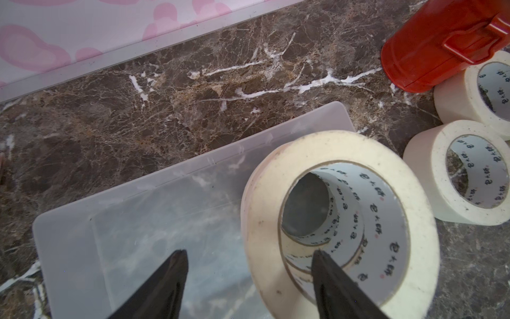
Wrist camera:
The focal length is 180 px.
The forward offset of the grey storage box at <137, 235> from the gripper's fingertips along the gripper's pointing direction is seven centimetres.
The lateral shift required before the jaws line up with the grey storage box at <137, 235> is twelve centimetres to the left.
